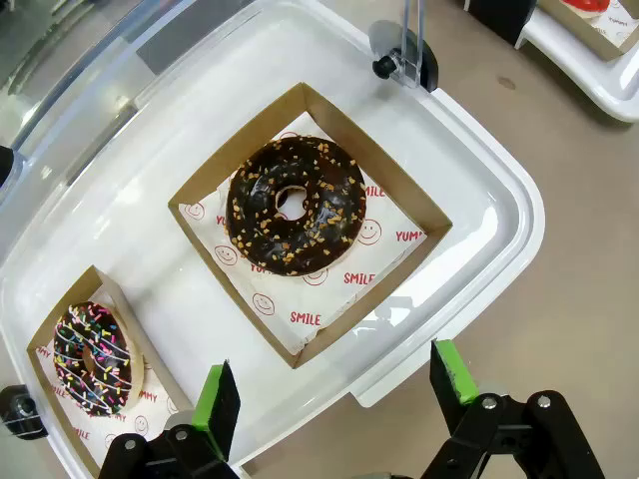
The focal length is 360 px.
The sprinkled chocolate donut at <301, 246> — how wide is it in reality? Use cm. 8.8 centimeters.
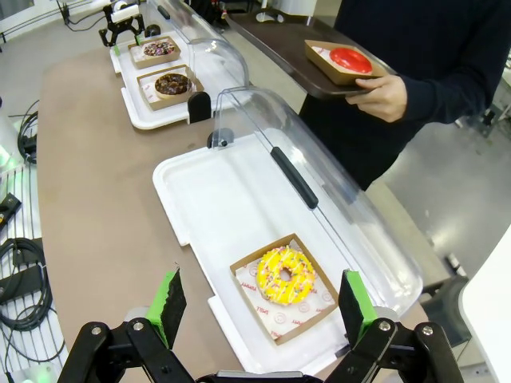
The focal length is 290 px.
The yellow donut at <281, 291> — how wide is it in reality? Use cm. 9.3 centimeters.
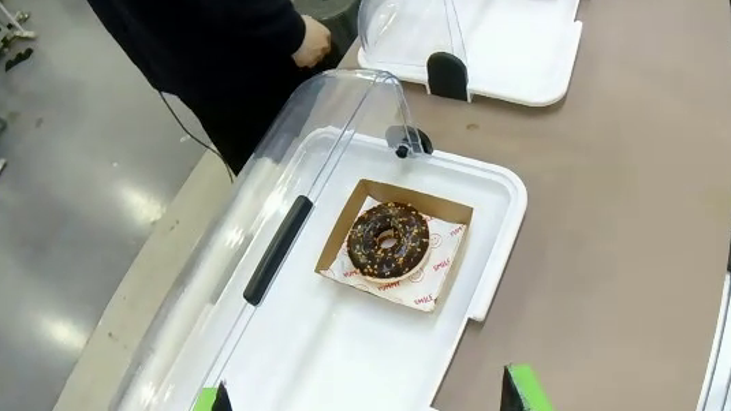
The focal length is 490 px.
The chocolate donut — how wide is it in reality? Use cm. 9.0 centimeters.
